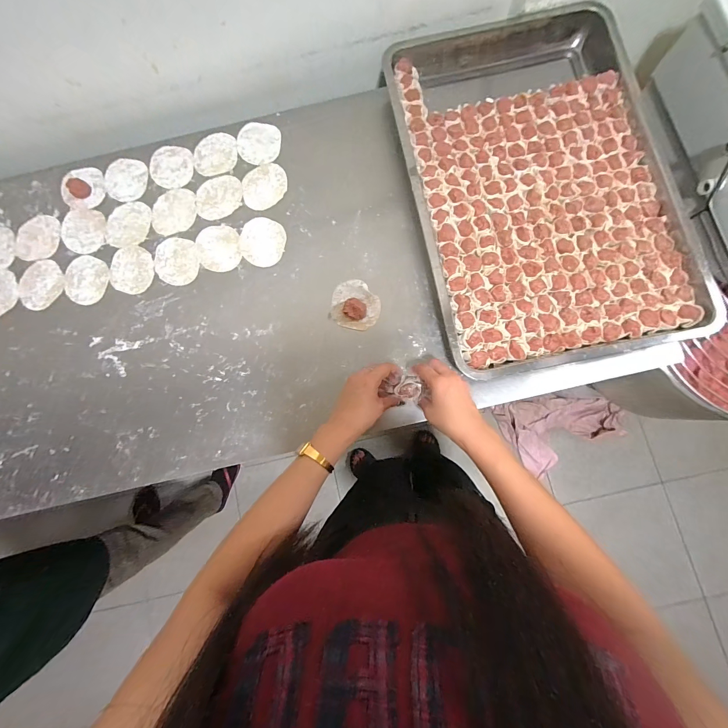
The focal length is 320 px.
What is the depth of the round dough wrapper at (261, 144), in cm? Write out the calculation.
Edges: (236, 143), (281, 143)
Physical size ≈ 8.2 cm
Apparent size = 281 − 236 = 45 px
Depth = focal length × physical size ÷ apparent size = 320 × 8.2 ÷ 45 = 58.3 cm
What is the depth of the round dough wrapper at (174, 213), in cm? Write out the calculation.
Edges: (172, 189), (171, 235)
Physical size ≈ 8.3 cm
Apparent size = √((172 − 171)² + (235 − 189)²) = 46 px
Depth = focal length × physical size ÷ apparent size = 320 × 8.3 ÷ 46 = 57.7 cm
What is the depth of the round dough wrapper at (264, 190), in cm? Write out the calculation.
Edges: (264, 164), (264, 211)
Physical size ≈ 8.4 cm
Apparent size = 211 − 164 = 47 px
Depth = focal length × physical size ÷ apparent size = 320 × 8.4 ÷ 47 = 57.2 cm
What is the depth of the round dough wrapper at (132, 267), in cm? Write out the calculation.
Edges: (132, 246), (132, 295)
Physical size ≈ 8.6 cm
Apparent size = 295 − 246 = 49 px
Depth = focal length × physical size ÷ apparent size = 320 × 8.6 ÷ 49 = 56.2 cm
